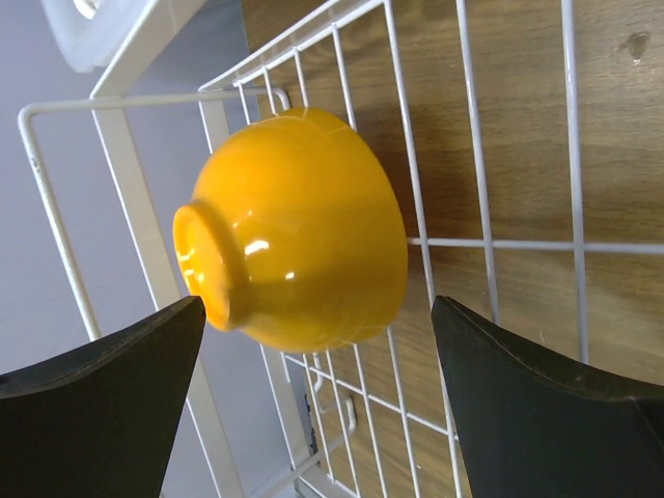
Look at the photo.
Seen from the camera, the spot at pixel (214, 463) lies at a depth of 24.3 centimeters.
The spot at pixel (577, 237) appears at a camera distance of 10.6 centimeters.
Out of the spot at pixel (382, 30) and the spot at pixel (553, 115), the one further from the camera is the spot at pixel (382, 30).
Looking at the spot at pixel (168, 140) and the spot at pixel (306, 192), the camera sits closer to the spot at pixel (306, 192).
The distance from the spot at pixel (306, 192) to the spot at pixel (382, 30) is 9.8 centimeters.
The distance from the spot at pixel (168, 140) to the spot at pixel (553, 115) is 24.9 centimeters.
